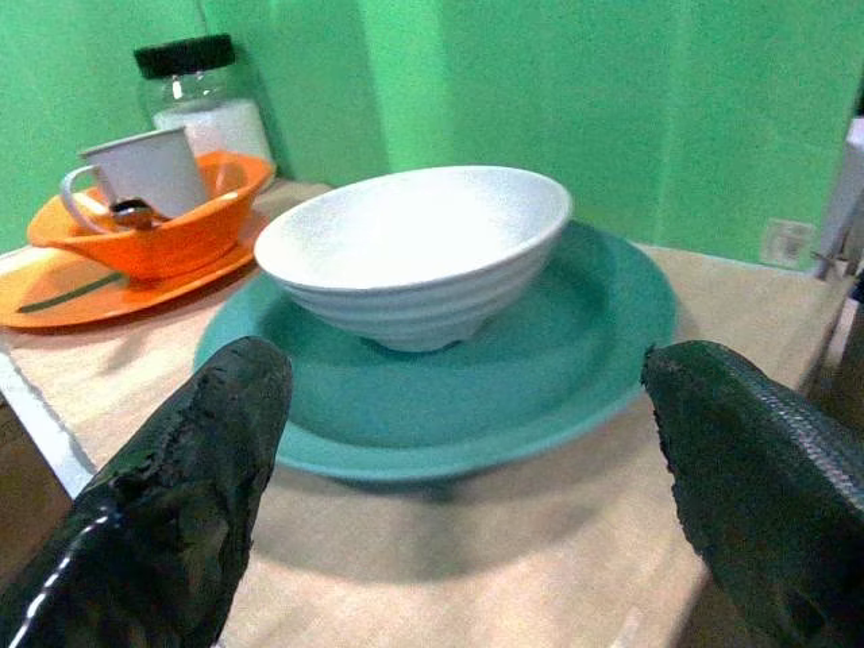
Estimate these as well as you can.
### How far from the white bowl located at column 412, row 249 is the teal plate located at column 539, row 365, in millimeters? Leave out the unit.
121

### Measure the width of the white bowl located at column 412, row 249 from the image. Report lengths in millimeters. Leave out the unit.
119

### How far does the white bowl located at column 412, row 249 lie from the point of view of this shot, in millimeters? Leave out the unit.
325

